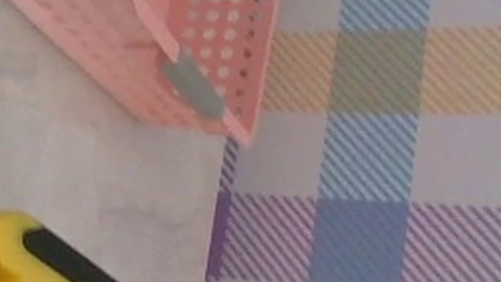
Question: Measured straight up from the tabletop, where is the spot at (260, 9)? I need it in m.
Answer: 0.074

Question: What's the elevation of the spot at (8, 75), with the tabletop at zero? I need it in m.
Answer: 0.000

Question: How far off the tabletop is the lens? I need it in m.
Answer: 0.252

